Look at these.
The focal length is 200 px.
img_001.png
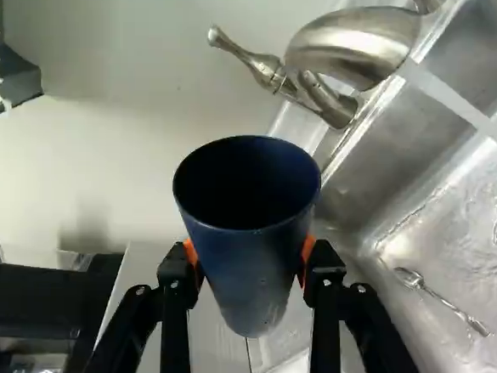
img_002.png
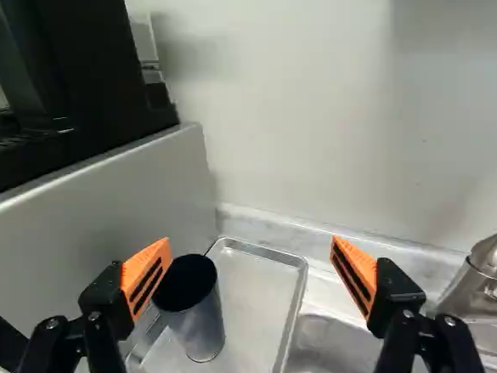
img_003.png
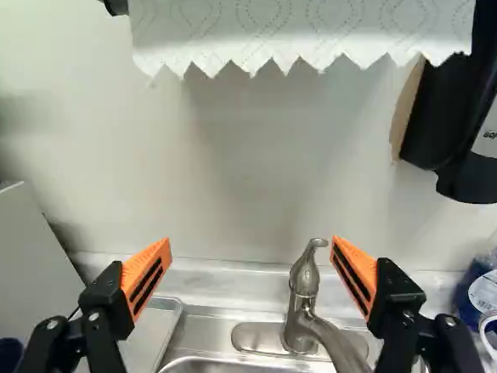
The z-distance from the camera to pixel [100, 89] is 335 millimetres.
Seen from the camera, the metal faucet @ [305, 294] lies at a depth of 306 millimetres.
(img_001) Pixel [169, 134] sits 455 millimetres from the camera.
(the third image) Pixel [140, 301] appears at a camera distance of 132 millimetres.
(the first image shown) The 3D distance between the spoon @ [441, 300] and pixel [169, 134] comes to 620 millimetres.
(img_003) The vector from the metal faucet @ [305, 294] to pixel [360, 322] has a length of 219 millimetres.
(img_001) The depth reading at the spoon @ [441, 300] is 347 millimetres.
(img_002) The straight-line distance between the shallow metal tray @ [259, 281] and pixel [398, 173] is 353 millimetres.
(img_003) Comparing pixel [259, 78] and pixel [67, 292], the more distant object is pixel [67, 292].
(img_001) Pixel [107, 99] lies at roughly 397 millimetres from the camera.
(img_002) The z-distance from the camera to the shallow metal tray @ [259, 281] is 450 millimetres.
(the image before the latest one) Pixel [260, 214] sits 517 millimetres from the camera.
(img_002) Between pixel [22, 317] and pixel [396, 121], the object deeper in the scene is pixel [396, 121].
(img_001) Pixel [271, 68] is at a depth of 309 millimetres.
